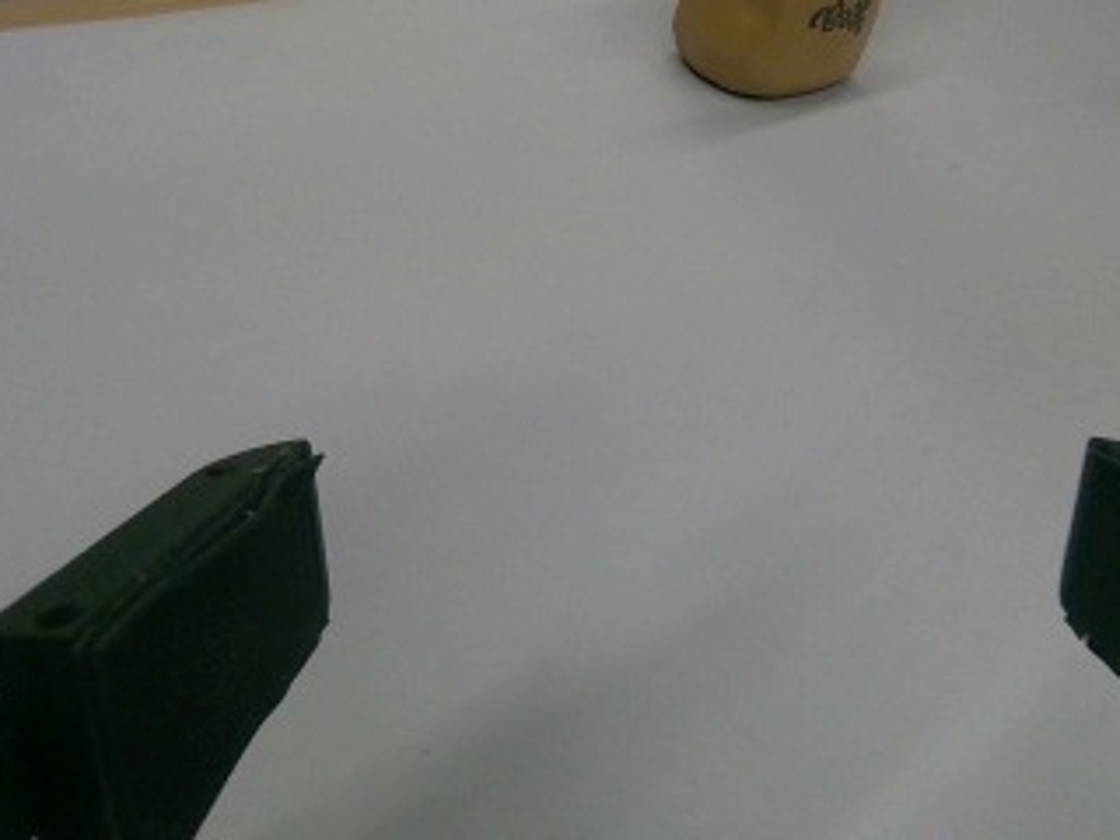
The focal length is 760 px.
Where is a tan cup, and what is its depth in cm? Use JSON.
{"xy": [768, 47], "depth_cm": 29.8}
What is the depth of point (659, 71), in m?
0.327
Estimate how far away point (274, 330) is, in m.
0.195
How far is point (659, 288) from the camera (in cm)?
22.3
